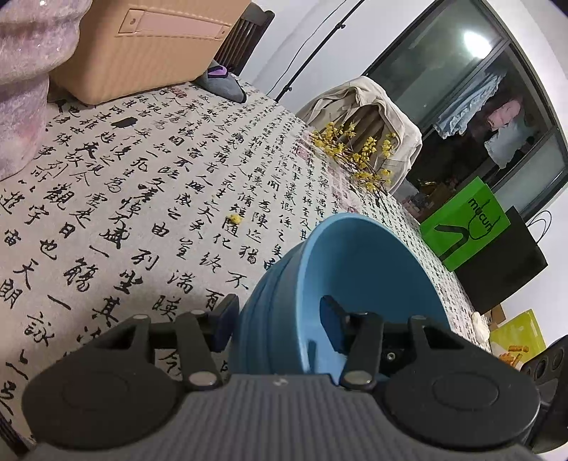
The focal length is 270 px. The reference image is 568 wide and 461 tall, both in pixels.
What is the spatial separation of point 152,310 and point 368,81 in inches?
53.80

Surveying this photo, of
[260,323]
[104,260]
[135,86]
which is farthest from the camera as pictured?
[135,86]

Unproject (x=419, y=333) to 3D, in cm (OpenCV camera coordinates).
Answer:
(4.9, 3.5, 8.0)

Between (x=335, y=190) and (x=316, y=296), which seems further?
(x=335, y=190)

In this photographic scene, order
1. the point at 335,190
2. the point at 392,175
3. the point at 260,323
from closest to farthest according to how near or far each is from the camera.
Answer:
the point at 260,323
the point at 335,190
the point at 392,175

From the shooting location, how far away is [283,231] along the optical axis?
0.33 metres

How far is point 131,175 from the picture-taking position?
23.4 centimetres

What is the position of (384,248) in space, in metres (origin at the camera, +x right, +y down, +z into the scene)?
(0.074, 0.009, 0.180)

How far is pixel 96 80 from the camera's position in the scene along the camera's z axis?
0.671 feet

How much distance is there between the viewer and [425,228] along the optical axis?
775 mm

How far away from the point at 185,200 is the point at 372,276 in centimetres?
19.5

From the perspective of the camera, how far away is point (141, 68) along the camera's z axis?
26.5 centimetres

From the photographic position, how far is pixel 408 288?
182 mm

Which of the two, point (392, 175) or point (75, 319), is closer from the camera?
point (75, 319)

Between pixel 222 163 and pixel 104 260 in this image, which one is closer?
pixel 104 260

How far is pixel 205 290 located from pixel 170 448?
0.18 meters

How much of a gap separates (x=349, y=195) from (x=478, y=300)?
67.7 centimetres

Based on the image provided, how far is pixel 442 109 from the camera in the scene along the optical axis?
1.71 meters

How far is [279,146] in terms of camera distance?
49.1cm

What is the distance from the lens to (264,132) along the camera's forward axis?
1.612 ft

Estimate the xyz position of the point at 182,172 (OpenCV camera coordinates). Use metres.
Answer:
(-0.114, -0.073, 0.285)

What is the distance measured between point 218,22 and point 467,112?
2799mm

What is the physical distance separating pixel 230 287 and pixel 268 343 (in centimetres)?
14.4
